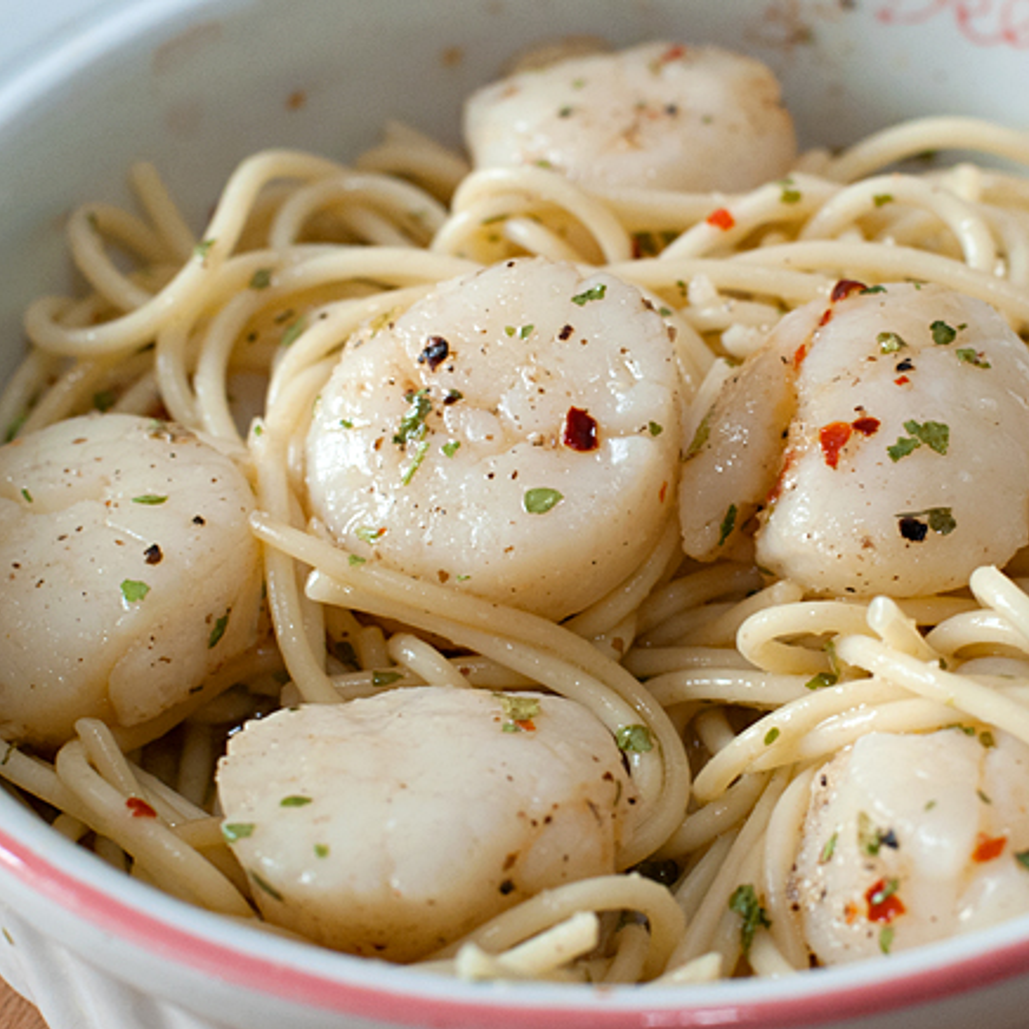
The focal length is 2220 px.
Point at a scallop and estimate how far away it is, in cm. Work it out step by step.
Pixel: (421, 810)
Edge pixels: (227, 834), (633, 787)
Span in the image = √((633 - 227)² + (834 - 787)²) = 409 px
Physical span ≈ 3.8 cm
Depth = focal length × physical span / span in the image = 2220 × 3.8 / 409 = 20.6 cm
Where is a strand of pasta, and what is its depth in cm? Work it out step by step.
Pixel: (487, 624)
Edge pixels: (256, 515), (680, 746)
Span in the image = √((680 - 256)² + (746 - 515)²) = 483 px
Physical span ≈ 5.1 cm
Depth = focal length × physical span / span in the image = 2220 × 5.1 / 483 = 23.4 cm
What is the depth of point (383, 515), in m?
0.233
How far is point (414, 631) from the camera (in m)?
0.244
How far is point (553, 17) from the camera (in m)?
0.308
